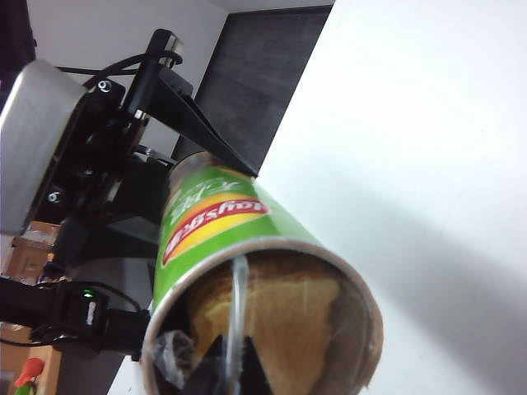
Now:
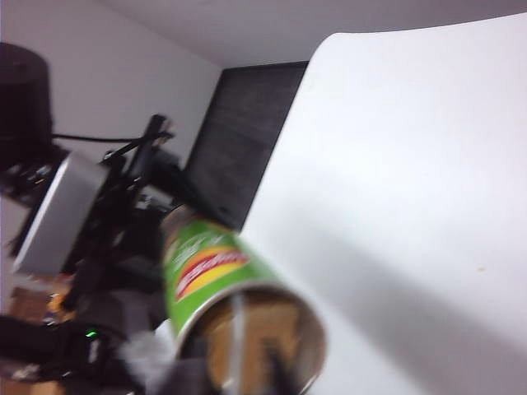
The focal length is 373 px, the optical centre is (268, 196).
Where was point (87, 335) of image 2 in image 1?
[85, 295]
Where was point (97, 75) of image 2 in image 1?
[95, 15]
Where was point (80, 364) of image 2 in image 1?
[76, 326]
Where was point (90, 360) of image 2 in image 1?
[89, 322]
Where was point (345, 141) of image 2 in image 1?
[378, 94]
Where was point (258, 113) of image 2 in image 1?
[265, 64]
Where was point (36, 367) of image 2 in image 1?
[29, 329]
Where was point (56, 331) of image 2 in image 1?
[51, 290]
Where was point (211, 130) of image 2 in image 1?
[214, 80]
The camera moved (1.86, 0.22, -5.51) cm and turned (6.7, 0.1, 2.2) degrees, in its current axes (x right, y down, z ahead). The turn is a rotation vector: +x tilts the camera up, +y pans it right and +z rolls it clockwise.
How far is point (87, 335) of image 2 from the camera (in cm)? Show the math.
Same point in image 1: (85, 295)
Lens distortion: small
Corrected for the turn = (85, 295) rotated by (-6.7, -0.1, -2.2) degrees = (82, 351)
Disparity in y = 351 − 335 = 16 px
Pixels from centre = 351 − 196 = 155 px
Depth = (focal length × move down − pixels from centre × move ahead) / disparity = (373 × 0.22 − 155 × (-5.51)) / 16 = (82.06 − (-854.05)) / 16 = 936.11 / 16 = 58.5 cm
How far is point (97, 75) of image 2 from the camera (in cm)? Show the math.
Same point in image 1: (95, 15)
Lens distortion: small
Corrected for the turn = (95, 15) rotated by (-6.7, -0.1, -2.2) degrees = (97, 72)
Disparity in y = 72 − 75 = -3 px, too small to triangulate
Estimated depth ≈ 292.6 cm
